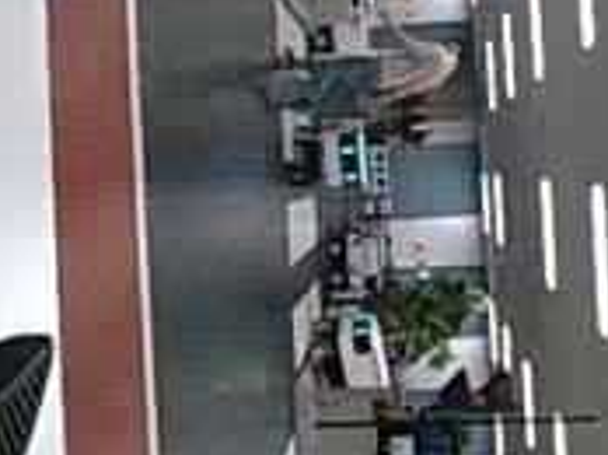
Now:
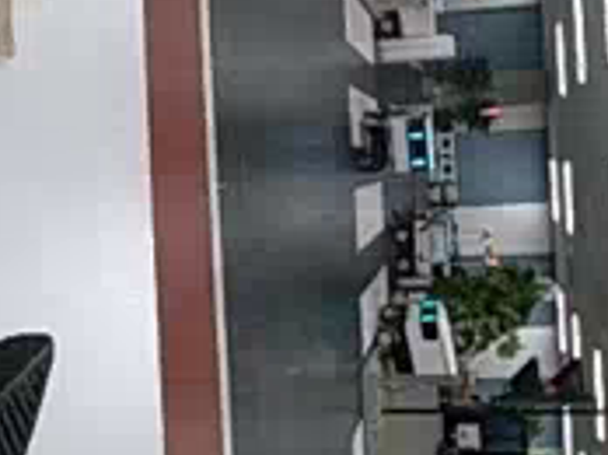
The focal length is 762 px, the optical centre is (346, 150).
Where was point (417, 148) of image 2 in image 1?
[350, 162]
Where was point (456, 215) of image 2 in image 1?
[389, 228]
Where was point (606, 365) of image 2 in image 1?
[534, 375]
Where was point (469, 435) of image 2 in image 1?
[403, 447]
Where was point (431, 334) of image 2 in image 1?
[364, 347]
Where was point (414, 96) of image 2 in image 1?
[347, 110]
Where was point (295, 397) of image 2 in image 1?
[225, 413]
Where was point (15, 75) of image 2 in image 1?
out of view
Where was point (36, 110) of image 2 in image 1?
out of view
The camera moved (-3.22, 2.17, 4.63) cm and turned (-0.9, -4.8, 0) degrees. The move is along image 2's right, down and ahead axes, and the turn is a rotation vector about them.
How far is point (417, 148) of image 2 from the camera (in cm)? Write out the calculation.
Match in image 1: (350, 162)
Lens distortion: small
Without the rotation = (350, 162) rotated by (0.9, 4.8, 0) degrees = (414, 150)
Shift in x = 414 - 417 = -3 px, too small to triangulate
Estimated depth ≈ 711.4 cm
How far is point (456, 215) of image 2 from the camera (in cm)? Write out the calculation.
Match in image 1: (389, 228)
Lens distortion: small
Without the rotation = (389, 228) rotated by (0.9, 4.8, 0) degrees = (453, 217)
Shift in x = 453 - 456 = -3 px, too small to triangulate
Estimated depth ≈ 929.9 cm
